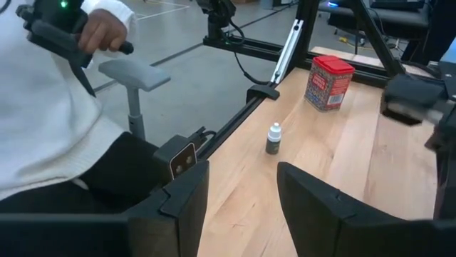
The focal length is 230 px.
Depth-wise, of the red carton and the small dark bottle, the nearer is the small dark bottle.
The red carton is roughly 7 centimeters across.
